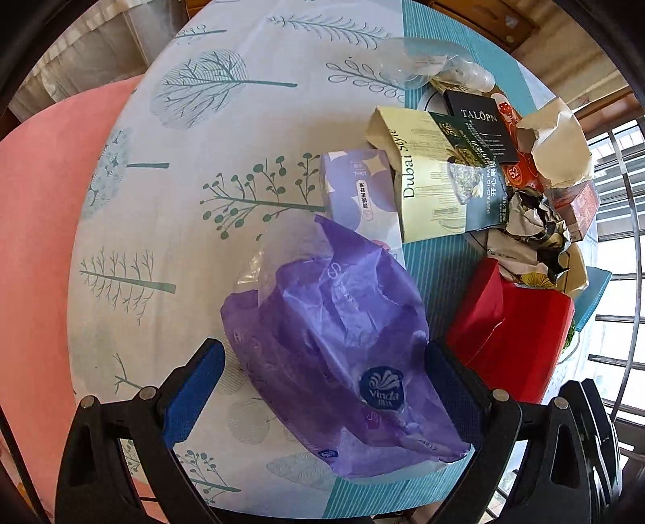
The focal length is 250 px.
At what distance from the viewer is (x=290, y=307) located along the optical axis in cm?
8.1

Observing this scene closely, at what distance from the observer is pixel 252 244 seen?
0.143m

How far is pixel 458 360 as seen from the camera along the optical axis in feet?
0.276

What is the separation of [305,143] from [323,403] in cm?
15.1

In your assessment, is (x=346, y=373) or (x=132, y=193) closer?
(x=346, y=373)

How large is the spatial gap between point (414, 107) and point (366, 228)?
136 mm

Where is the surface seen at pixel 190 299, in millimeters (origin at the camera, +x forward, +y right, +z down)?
(137, -81, 16)

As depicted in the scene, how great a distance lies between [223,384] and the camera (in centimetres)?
13.8

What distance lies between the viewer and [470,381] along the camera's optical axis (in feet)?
0.238

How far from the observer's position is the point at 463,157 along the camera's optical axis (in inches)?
4.69

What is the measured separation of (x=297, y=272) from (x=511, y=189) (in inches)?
6.57

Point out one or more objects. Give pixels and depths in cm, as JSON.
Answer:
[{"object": "tree-print cloth", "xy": [173, 193], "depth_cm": 13.7}, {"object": "crumpled purple Vinda plastic bag", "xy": [338, 347], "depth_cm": 8.7}, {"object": "Dubai chocolate box", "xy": [440, 177], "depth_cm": 11.6}]

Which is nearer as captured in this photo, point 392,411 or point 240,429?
point 392,411

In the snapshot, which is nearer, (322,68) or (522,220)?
(522,220)

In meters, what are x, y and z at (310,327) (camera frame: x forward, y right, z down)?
(0.082, -0.004, 0.018)

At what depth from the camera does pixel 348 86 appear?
15.5 centimetres

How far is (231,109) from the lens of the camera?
143 millimetres

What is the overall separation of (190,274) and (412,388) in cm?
13.6
